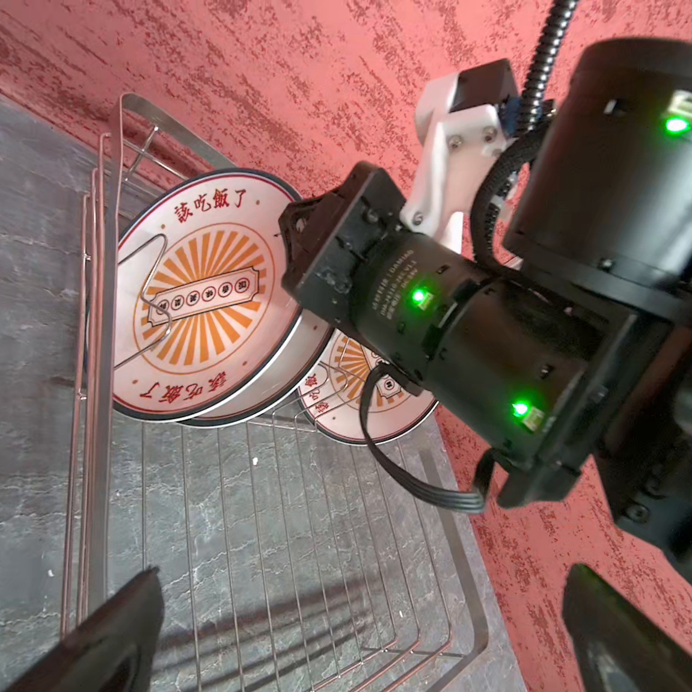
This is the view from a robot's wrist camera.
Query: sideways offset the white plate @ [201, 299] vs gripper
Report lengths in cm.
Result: 11.1 cm to the left
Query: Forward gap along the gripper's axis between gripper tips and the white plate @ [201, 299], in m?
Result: 0.204 m
